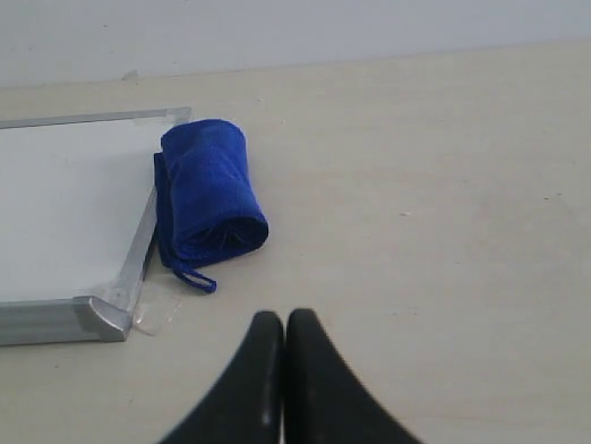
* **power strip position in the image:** power strip not visible
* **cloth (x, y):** x=208, y=191
